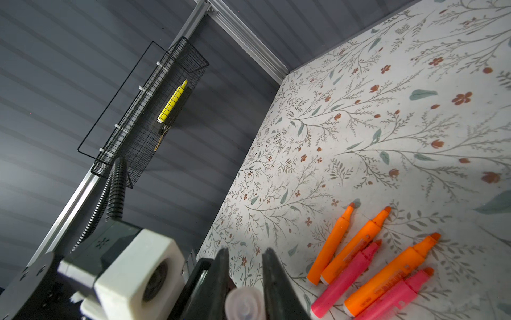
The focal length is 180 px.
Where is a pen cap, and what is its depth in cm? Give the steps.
Position in the image: (423, 247)
Edge pixels: (418, 253), (434, 232)
Size in the image = √((434 − 418)² + (253 − 232)²) = 26 px
Real size ≈ 2.5 cm
Depth = focal length × real size ÷ size in the image = 180 × 2.5 ÷ 26 = 17.3 cm
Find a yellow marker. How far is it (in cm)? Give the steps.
Position in the image: (173, 101)
Edge pixels: (159, 122), (187, 80)
Size in the image = √((187 − 159)² + (122 − 80)²) = 50 px
Real size ≈ 12.3 cm
Depth = focal length × real size ÷ size in the image = 180 × 12.3 ÷ 50 = 44.3 cm
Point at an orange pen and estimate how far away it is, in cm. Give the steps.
Position in the image: (341, 226)
Edge pixels: (311, 282), (353, 203)
Size in the image = √((353 − 311)² + (282 − 203)²) = 89 px
Real size ≈ 11.7 cm
Depth = focal length × real size ÷ size in the image = 180 × 11.7 ÷ 89 = 23.7 cm
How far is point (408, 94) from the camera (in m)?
0.271
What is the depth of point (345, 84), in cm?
39.8
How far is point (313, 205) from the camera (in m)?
0.316
